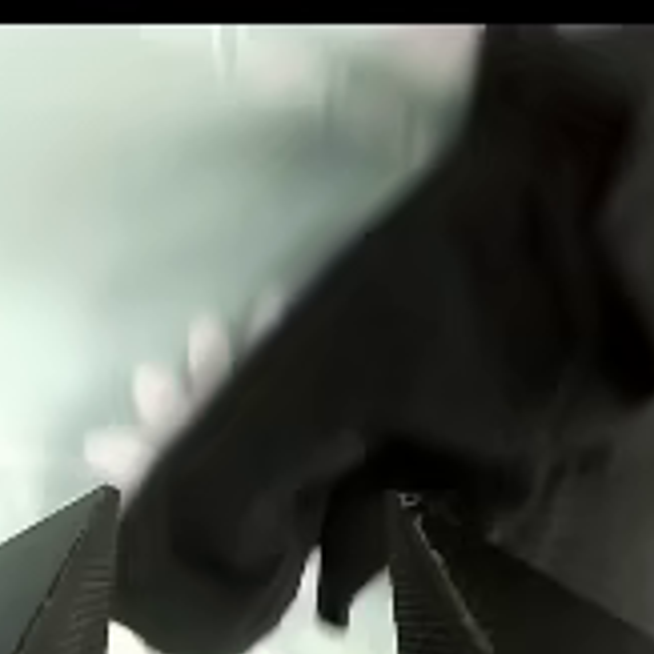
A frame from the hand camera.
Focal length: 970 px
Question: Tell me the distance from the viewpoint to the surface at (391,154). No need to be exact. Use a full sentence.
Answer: The scene depth at the surface at (391,154) is 11 inches.

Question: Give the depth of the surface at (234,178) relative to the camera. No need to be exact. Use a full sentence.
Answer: By my estimate, the surface at (234,178) is 10 inches from the camera.

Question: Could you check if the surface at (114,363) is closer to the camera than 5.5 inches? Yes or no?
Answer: no

